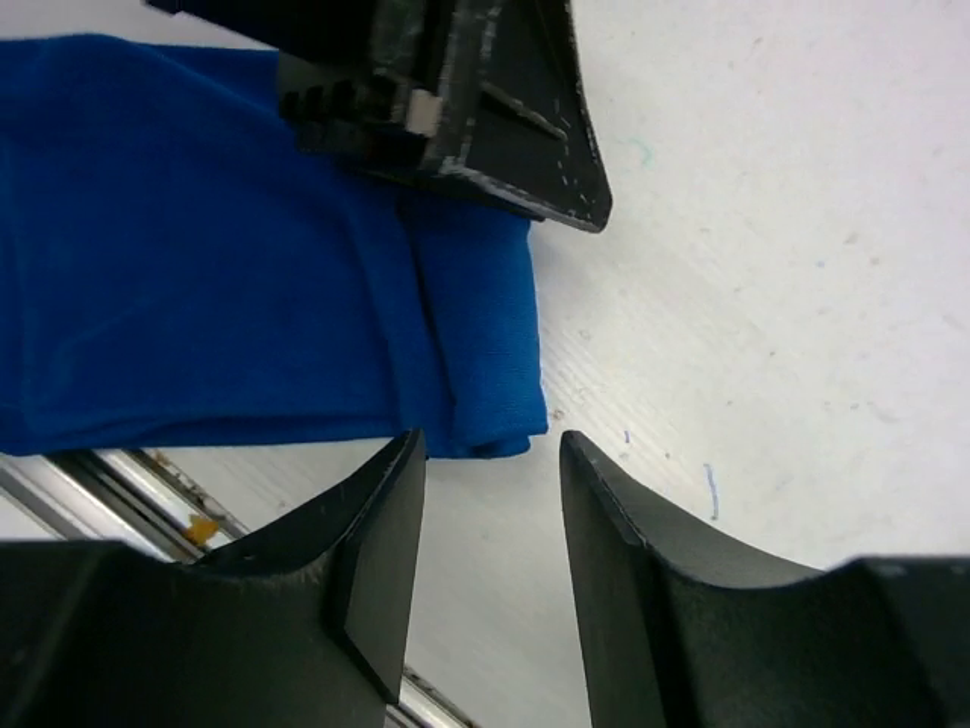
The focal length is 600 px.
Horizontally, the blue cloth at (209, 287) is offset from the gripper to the left.
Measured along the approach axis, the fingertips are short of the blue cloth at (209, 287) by 3 inches.
